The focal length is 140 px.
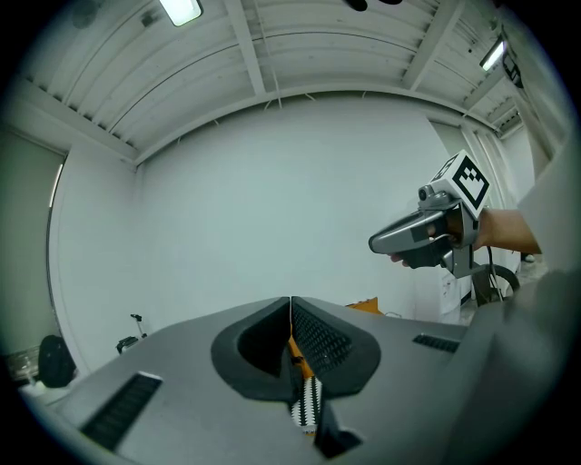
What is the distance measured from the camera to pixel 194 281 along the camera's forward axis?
3.799 feet

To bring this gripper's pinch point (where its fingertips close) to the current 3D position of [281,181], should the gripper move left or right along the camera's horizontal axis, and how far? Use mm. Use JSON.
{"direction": "left", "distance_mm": 83}

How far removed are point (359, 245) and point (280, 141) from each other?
1260 mm

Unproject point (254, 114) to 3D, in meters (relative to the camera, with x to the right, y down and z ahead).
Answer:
(-0.428, -1.393, 1.350)

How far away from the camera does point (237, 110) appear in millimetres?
1250

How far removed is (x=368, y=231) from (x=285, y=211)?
73.3cm

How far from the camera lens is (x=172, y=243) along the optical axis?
1225 mm

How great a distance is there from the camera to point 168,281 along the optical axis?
1.169 meters

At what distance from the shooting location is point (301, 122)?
50.74 inches

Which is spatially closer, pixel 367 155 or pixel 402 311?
pixel 402 311

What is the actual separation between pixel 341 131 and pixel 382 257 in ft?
4.378

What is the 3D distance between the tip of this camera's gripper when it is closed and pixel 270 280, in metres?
1.080

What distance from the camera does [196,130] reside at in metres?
1.406

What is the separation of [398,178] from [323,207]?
33.68 inches

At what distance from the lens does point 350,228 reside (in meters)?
1.104

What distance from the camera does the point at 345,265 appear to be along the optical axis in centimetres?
106.6

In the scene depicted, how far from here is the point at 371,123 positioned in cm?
123.0

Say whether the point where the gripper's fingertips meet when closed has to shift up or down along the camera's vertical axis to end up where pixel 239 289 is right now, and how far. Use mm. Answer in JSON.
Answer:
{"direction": "down", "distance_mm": 473}

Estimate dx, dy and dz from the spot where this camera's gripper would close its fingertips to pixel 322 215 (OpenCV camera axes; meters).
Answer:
(0.268, -0.175, 1.034)

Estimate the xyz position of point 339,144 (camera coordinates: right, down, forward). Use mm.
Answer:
(505, -864, 1222)

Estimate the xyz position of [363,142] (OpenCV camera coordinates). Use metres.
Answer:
(0.775, -0.928, 1.207)

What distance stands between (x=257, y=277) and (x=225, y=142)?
1498mm

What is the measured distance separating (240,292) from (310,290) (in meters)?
0.619

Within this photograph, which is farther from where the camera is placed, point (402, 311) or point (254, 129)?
point (254, 129)
